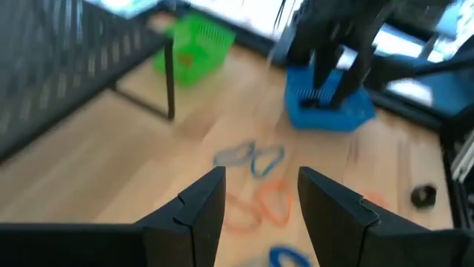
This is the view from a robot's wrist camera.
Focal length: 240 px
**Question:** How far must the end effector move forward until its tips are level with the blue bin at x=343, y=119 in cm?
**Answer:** 30.9 centimetres

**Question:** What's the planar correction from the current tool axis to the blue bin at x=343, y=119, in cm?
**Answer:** right by 17.1 centimetres, down by 6.1 centimetres

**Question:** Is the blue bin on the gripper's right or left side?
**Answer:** right

